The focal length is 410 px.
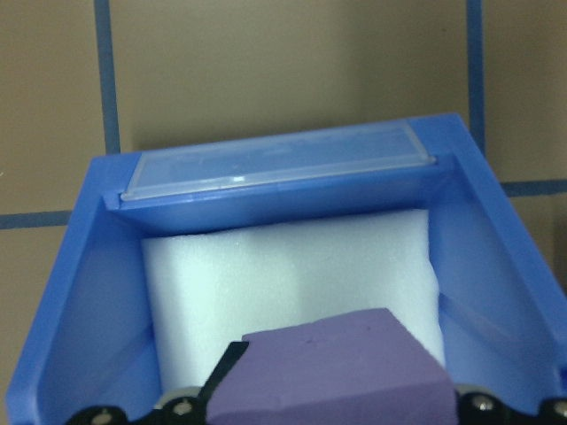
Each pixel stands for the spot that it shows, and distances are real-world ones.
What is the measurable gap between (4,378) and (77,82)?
0.789 ft

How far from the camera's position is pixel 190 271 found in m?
0.266

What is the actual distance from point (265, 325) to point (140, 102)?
18.6 centimetres

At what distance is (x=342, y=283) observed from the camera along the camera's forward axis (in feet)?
0.863

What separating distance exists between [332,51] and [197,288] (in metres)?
0.193

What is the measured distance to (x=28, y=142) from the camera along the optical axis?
0.309 m

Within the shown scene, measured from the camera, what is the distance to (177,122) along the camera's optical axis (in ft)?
1.001

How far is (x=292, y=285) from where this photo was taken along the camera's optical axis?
26.6 cm

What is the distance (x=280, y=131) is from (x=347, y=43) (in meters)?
0.080

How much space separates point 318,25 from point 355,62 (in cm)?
3.8

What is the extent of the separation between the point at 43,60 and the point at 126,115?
0.073 metres

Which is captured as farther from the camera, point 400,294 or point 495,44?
point 495,44

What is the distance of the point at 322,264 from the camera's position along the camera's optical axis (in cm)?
26.4

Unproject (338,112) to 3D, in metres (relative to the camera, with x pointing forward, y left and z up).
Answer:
(0.303, -0.038, 0.074)

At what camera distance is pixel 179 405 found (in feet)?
0.354

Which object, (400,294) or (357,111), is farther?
(357,111)

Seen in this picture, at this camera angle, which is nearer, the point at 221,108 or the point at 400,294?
the point at 400,294

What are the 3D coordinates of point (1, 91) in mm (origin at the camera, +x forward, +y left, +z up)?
(305, 214, 91)

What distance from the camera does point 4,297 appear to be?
1.052 feet

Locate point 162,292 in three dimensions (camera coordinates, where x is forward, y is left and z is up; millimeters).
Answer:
(268, 81, -52)

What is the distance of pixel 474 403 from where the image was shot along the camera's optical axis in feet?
0.342
